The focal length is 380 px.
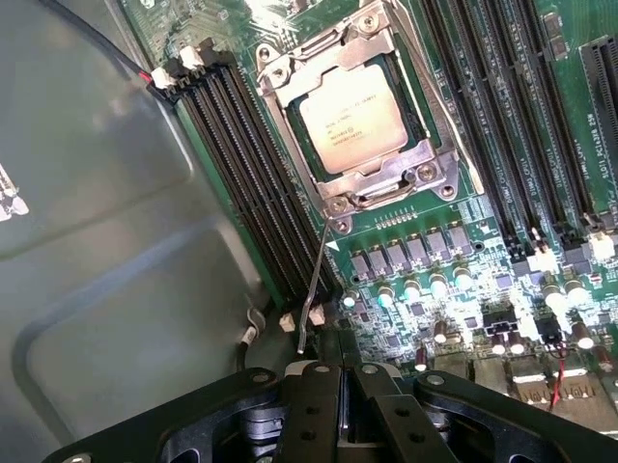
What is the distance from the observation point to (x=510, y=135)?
0.531ft

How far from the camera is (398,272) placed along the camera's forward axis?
0.675 ft

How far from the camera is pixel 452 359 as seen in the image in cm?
21.4

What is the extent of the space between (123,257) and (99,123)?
62 mm

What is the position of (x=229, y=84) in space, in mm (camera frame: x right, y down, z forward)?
(-41, -79, 197)

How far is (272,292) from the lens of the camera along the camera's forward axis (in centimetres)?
23.9

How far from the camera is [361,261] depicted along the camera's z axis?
205mm

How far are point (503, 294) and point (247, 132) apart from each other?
157 mm

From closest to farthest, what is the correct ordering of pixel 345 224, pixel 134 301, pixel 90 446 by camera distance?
pixel 90 446, pixel 134 301, pixel 345 224

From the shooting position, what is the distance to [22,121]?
0.14 metres

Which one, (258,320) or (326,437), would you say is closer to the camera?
(326,437)

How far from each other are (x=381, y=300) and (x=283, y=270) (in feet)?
0.20

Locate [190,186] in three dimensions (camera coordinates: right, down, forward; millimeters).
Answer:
(-65, -27, 211)

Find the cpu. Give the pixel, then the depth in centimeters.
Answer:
(351, 118), 17.6 centimeters

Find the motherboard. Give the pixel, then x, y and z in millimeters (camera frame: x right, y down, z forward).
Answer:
[455, 288], at (77, 28, 200)

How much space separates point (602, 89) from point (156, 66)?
0.686 ft

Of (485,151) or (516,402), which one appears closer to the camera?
(516,402)

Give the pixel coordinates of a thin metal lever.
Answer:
(317, 274)

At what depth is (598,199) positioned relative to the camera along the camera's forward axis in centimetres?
16.2

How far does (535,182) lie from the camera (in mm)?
166
